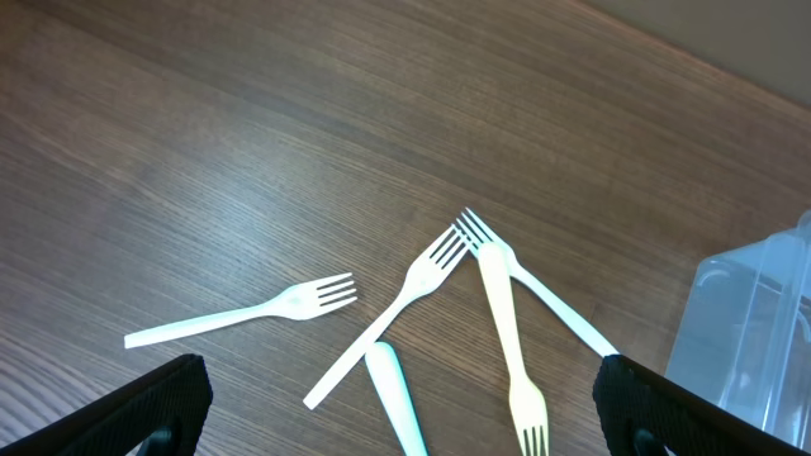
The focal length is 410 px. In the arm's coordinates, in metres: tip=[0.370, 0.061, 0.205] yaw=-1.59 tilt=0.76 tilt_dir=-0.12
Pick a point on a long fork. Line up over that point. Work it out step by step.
Long fork: at (437, 260)
Spot straight below the gripper: (377, 360)
Offset right in the picture ≈ 0.047 m
Offset up in the picture ≈ 0.076 m
Picture right, in the arm's axes = (cos(yaw), sin(yaw)) = (cos(-1.59), sin(-1.59)) = (-0.019, -1.000)
Picture up, in the arm's axes = (-sin(yaw), cos(yaw)) = (1.000, -0.019)
Move = offset right × picture right + offset up × picture up = 0.047 × (-0.019, -1.000) + 0.076 × (1.000, -0.019) = (0.075, -0.048) m
Target = tip + move = (0.370, 0.061) + (0.075, -0.048) = (0.445, 0.013) m
Length of the move = √(0.075² + (-0.048)²) = 0.089 m
Lined up to begin with (within 0.02 m)? 0.089 ≥ 0.02, so no
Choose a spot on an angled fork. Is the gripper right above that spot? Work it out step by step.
Angled fork: at (308, 299)
Spot straight below the gripper: (377, 360)
Offset right in the picture ≈ -0.052 m
Offset up in the picture ≈ 0.043 m
Picture right, in the arm's axes = (cos(yaw), sin(yaw)) = (cos(-1.59), sin(-1.59)) = (-0.019, -1.000)
Picture up, in the arm's axes = (-sin(yaw), cos(yaw)) = (1.000, -0.019)
Move = offset right × picture right + offset up × picture up = -0.052 × (-0.019, -1.000) + 0.043 × (1.000, -0.019) = (0.044, 0.051) m
Target = tip + move = (0.370, 0.061) + (0.044, 0.051) = (0.414, 0.112) m
Length of the move = √(0.044² + 0.051²) = 0.067 m
Lined up (within 0.02 m)? 0.067 ≥ 0.02, so no
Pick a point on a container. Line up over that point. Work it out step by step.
Container: at (741, 348)
Spot straight below the gripper: (377, 360)
Offset right in the picture ≈ 0.234 m
Offset up in the picture ≈ 0.007 m
Picture right, in the arm's axes = (cos(yaw), sin(yaw)) = (cos(-1.59), sin(-1.59)) = (-0.019, -1.000)
Picture up, in the arm's axes = (-sin(yaw), cos(yaw)) = (1.000, -0.019)
Move = offset right × picture right + offset up × picture up = 0.234 × (-0.019, -1.000) + 0.007 × (1.000, -0.019) = (0.003, -0.234) m
Target = tip + move = (0.370, 0.061) + (0.003, -0.234) = (0.373, -0.173) m
Length of the move = √(0.003² + (-0.234)²) = 0.234 m
Lined up to begin with (within 0.02 m)? 0.234 ≥ 0.02, so no
